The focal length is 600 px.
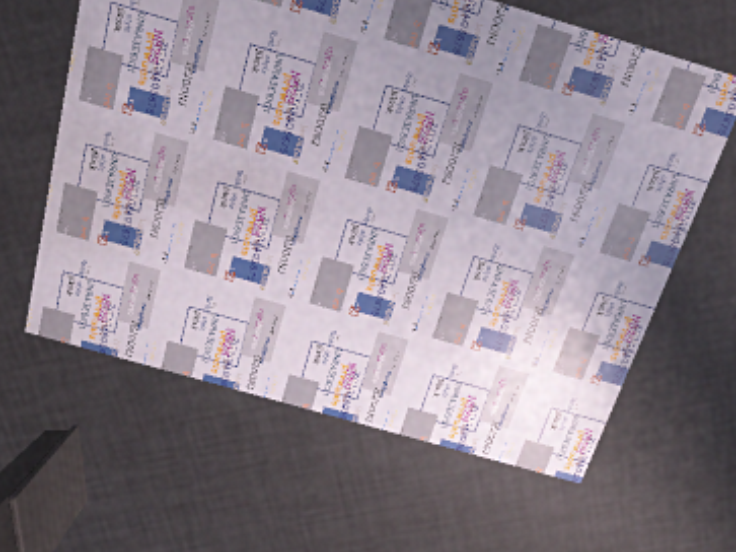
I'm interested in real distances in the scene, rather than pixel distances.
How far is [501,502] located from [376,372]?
100 millimetres

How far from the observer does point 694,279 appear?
0.297 m

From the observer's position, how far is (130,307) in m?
0.296

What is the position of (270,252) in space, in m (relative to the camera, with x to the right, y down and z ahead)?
(-0.047, -0.011, 0.291)

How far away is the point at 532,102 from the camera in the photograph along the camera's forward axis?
27.8 centimetres

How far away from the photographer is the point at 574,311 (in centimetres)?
30.0

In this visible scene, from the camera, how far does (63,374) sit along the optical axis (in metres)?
0.304

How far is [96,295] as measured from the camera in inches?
11.61

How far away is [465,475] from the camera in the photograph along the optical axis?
0.319 m

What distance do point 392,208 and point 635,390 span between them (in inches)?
6.11

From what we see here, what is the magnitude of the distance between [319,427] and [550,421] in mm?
119

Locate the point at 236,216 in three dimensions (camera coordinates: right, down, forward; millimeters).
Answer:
(-63, -29, 287)

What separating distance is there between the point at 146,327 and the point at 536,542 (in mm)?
236

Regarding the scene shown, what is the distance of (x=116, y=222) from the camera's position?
28.7 centimetres

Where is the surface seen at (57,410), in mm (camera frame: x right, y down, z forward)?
(-162, 70, 309)

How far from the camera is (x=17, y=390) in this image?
12.04 inches
